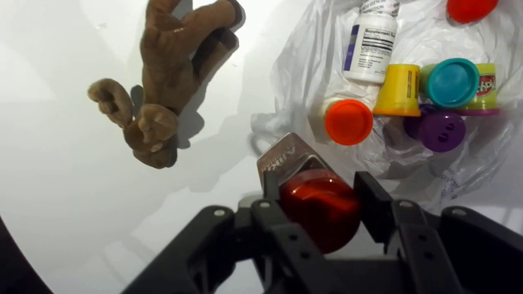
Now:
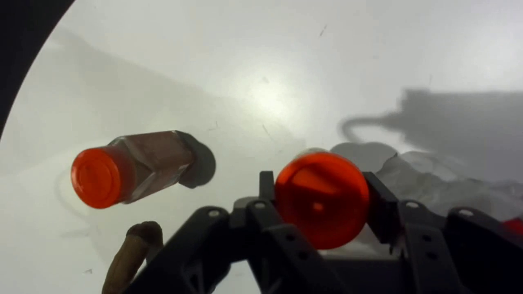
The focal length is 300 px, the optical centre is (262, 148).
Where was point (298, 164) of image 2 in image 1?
moved
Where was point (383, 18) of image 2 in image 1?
out of view
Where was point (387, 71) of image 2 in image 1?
out of view
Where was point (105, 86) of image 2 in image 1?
out of view
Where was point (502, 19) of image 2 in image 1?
out of view
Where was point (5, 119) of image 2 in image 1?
out of view
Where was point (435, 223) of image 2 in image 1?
on the gripper
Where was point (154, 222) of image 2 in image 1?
out of view
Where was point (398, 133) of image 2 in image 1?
out of view
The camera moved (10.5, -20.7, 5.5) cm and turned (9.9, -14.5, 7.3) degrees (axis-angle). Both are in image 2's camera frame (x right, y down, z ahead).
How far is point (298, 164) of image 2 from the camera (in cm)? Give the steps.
Match in image 1: it moved, so can't triangulate
Depth ≈ 15.2 cm
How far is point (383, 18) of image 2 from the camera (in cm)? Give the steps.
Match in image 1: out of view, so can't triangulate
Depth ≈ 24.5 cm
